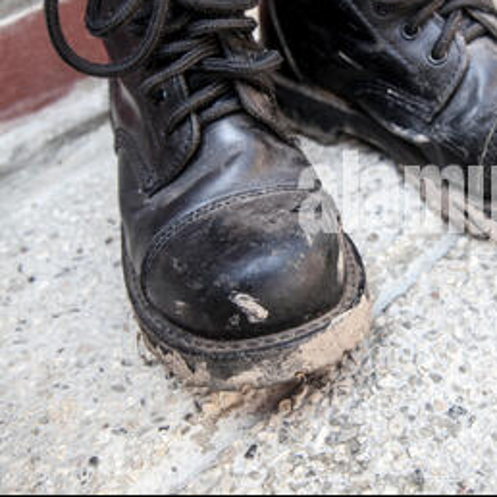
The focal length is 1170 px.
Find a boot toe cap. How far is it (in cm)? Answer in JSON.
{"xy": [249, 268], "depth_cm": 52.8}
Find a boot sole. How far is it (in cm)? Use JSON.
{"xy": [480, 218], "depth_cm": 63.5}
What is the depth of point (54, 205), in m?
0.702
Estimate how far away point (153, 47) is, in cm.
56.2
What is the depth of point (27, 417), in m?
0.565
